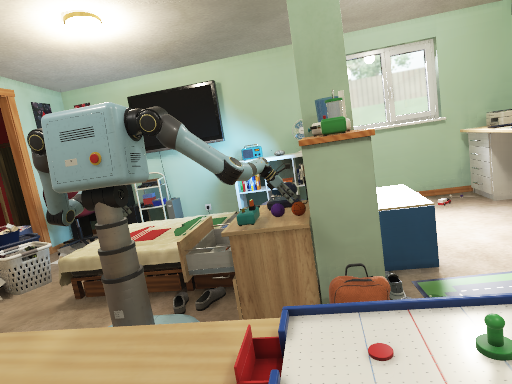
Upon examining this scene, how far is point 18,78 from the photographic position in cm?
405.3

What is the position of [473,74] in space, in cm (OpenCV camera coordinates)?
(249.7, -134.9, 391.1)

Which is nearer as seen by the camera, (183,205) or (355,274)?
(355,274)

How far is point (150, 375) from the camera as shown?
0.708m

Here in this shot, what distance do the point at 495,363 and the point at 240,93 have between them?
165.35 inches

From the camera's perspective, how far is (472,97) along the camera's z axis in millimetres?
3954

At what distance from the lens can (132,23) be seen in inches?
121.77

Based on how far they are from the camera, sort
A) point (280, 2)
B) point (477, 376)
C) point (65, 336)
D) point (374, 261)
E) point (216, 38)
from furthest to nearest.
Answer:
point (216, 38) > point (280, 2) > point (374, 261) > point (65, 336) > point (477, 376)

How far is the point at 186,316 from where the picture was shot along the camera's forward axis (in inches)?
62.00

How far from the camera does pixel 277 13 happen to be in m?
3.298

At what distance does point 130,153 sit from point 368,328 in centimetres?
100.3

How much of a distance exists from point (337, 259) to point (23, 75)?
4.277 m

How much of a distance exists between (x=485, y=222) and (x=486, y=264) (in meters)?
0.956

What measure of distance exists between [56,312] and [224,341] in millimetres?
2256

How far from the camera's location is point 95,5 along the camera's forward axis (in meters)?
2.712

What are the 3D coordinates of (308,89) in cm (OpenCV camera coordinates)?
(30.9, -60.3, 200.3)

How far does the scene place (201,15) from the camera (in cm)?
312.4

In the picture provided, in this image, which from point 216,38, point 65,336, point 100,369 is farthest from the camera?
point 216,38

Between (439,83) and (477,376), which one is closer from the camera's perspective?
(477,376)

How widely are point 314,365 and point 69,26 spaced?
3.267 metres

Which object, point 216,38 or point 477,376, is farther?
point 216,38

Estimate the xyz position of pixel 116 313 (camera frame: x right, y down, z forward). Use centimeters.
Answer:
(-54.7, 47.6, 133.5)

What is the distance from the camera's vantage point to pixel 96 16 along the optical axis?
2.864 metres
